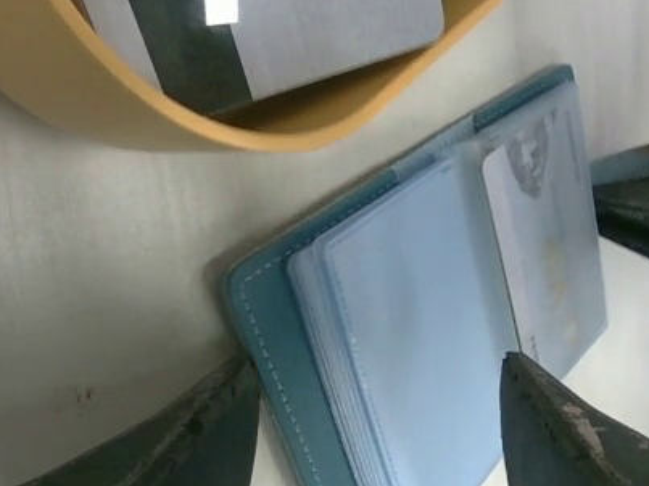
- Do you think point (x=52, y=174) or point (x=374, y=480) is closer to the camera? Answer in a sentence.
- Looking at point (x=52, y=174) and point (x=374, y=480), the camera sits closer to point (x=52, y=174).
- Do you think point (x=603, y=166) or point (x=392, y=229) is closer to the camera? Answer in a sentence.
- Looking at point (x=603, y=166) and point (x=392, y=229), the camera sits closer to point (x=392, y=229).
- Do you think point (x=480, y=256) or point (x=295, y=485) is closer to the camera? Answer in a sentence.
- Looking at point (x=480, y=256) and point (x=295, y=485), the camera sits closer to point (x=295, y=485).
- Find the distance between point (x=282, y=288) and point (x=392, y=229). Give it in mm. Answer in a sentence.
- In the real scene, point (x=282, y=288) and point (x=392, y=229) are separated by 33 millimeters, point to point.
- Where along the depth axis is point (x=282, y=288), counting from the camera? Give it in mm. Answer in a sentence.
- Point (x=282, y=288) lies at roughly 152 millimeters from the camera.
- Checking: how far is point (x=480, y=256) from point (x=295, y=485)? Give it in mm. Answer in a sentence.
- As the crow flies, point (x=480, y=256) to point (x=295, y=485) is 81 millimeters.
